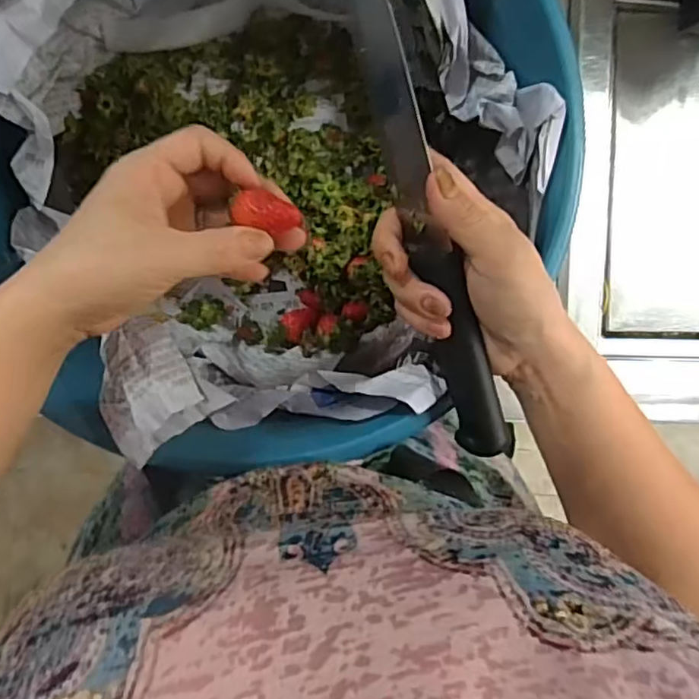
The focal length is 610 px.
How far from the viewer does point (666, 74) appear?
50.5cm

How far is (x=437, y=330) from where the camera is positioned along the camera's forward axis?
1.051ft

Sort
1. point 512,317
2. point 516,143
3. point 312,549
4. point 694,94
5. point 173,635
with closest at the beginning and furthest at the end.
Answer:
point 173,635 → point 312,549 → point 512,317 → point 516,143 → point 694,94

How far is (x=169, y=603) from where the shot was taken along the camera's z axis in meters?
0.199

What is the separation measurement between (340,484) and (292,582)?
10.2 centimetres

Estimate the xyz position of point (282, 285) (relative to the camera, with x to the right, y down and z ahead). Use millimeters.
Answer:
(-53, -53, 471)

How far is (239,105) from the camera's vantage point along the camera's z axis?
43.3 cm

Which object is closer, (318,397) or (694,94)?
(318,397)

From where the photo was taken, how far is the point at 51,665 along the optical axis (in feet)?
0.601

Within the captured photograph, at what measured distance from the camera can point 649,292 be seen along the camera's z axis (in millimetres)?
533

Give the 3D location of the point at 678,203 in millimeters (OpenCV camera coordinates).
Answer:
(286, -131, 531)

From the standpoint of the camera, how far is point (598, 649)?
0.636 feet

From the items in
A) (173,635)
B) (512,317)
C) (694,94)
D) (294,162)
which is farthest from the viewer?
(694,94)

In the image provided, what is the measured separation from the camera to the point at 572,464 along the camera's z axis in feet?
1.114

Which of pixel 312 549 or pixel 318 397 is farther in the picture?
pixel 318 397

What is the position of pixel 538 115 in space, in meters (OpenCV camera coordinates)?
(0.108, -0.136, 0.340)

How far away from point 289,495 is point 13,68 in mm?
269

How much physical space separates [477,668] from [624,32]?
50.9 centimetres

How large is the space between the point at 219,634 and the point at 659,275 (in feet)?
1.574

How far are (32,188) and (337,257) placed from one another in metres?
0.201

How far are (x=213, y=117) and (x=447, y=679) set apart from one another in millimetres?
387

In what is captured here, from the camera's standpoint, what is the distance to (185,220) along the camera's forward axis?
0.299 meters
